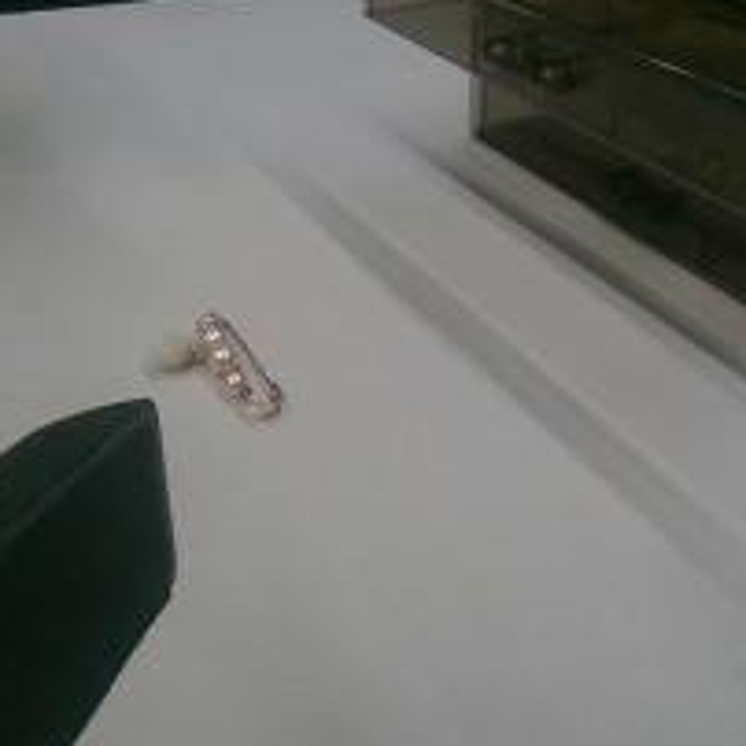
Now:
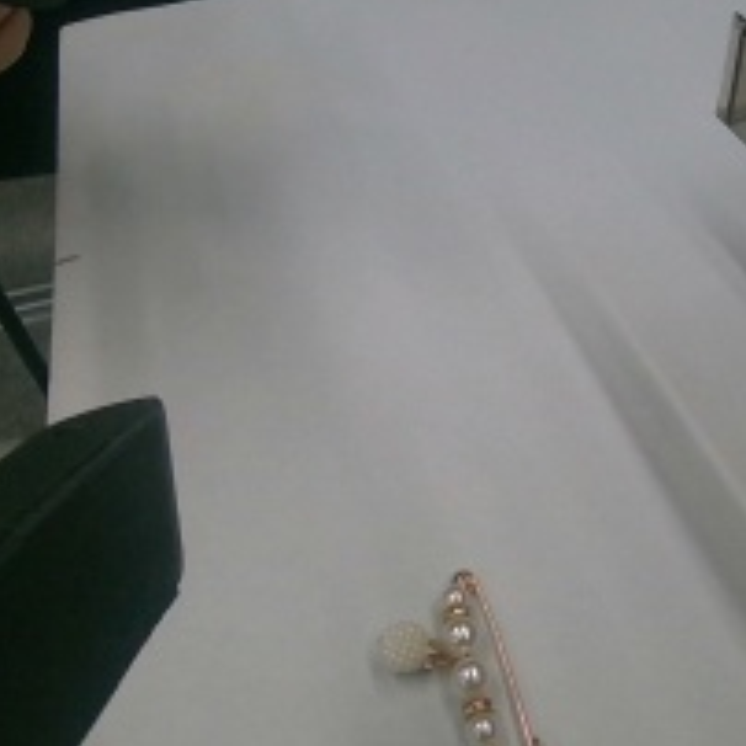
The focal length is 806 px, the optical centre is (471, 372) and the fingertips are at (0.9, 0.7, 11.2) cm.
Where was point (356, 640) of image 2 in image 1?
[128, 354]
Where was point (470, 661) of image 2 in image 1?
[221, 348]
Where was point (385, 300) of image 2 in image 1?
[138, 189]
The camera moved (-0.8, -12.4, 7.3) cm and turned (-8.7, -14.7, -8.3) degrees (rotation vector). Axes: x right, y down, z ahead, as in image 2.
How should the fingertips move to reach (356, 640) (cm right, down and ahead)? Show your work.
Match in image 1: (128, 354)
Lens distortion: small
With the camera's turn undone = (128, 354) rotated by (8.7, 14.7, 8.3) degrees = (363, 203)
Parallax in y = 203 - 640 = -437 px
Pixels from centre = 203 - 372 = -169 px
Depth = (focal length * move down - pixels from centre * move ahead) / parallax = (806 * (-12.4) - (-169) * 7.3) / (-437) = (-9994.4 - (-1233.7)) / (-437) = -8760.7 / (-437) = 20.0 cm
Right of the camera = (x - centre x) * depth / focal length = (356 - 471) * 20.0 / 806 = -2.9 cm
Down from the camera = (y - centre y) * depth / focal length = (640 - 372) * 20.0 / 806 = 6.7 cm
Offset = (right, down, depth) - fingertips = (-2.9, 6.7, 20.0) - (0.9, 0.7, 11.2) = (-3.8, 6.0, 8.8) cm
Between the fingers? no
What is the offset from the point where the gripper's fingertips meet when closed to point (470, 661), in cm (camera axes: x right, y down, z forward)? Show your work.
Match in image 1: (221, 348)
Lens distortion: small
With the camera's turn undone = (221, 348) rotated by (8.7, 14.7, 8.3) degrees = (447, 207)
Parallax in y = 207 - 661 = -454 px
Pixels from centre = 207 - 372 = -165 px
Depth = (focal length * move down - pixels from centre * move ahead) / parallax = (806 * (-12.4) - (-165) * 7.3) / (-454) = (-9994.4 - (-1204.5)) / (-454) = -8789.9 / (-454) = 19.4 cm
Right of the camera = (x - centre x) * depth / focal length = (470 - 471) * 19.4 / 806 = 0.0 cm
Down from the camera = (y - centre y) * depth / focal length = (661 - 372) * 19.4 / 806 = 7.0 cm
Offset = (right, down, depth) - fingertips = (0.0, 7.0, 19.4) - (0.9, 0.7, 11.2) = (-0.9, 6.3, 8.2) cm
Between the fingers? no
